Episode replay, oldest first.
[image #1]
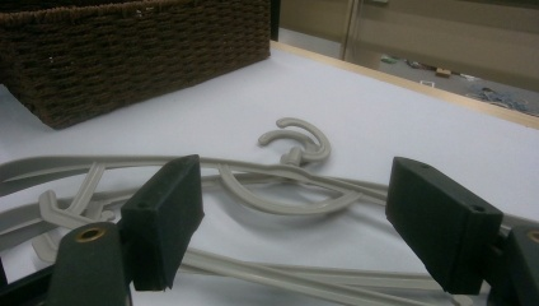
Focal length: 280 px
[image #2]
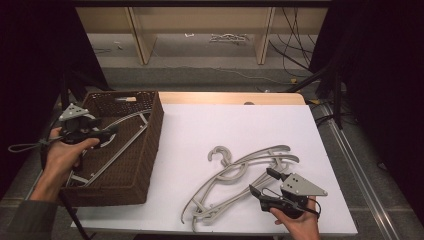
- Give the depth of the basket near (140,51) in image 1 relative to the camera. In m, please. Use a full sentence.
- The distance between the lens and the basket near (140,51) in image 1 is 0.357m.
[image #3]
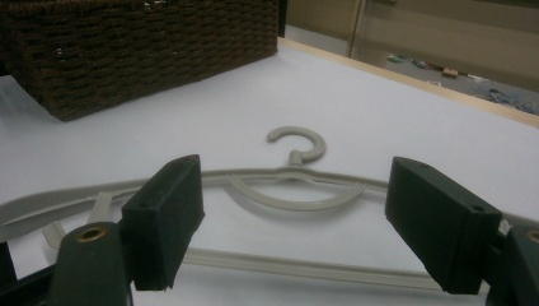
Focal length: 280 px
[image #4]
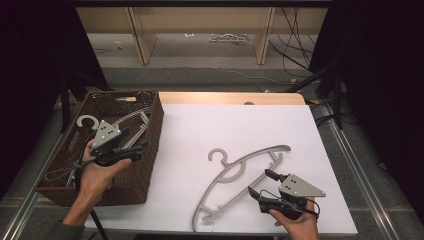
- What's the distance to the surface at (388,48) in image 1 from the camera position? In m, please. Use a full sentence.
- The surface at (388,48) in image 1 lies at roughly 1.607m from the camera.
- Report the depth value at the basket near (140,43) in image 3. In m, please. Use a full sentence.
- Relative to the camera, the basket near (140,43) in image 3 sits at a depth of 0.349m.
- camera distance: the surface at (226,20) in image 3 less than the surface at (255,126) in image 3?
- No.
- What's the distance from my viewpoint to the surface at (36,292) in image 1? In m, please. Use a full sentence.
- Relative to the camera, the surface at (36,292) in image 1 sits at a depth of 0.060m.
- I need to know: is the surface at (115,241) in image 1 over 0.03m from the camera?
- Yes.
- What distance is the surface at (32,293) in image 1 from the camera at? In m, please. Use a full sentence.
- The camera is separated from the surface at (32,293) in image 1 by 0.060m.
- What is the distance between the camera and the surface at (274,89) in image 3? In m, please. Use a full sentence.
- The camera is separated from the surface at (274,89) in image 3 by 0.412m.
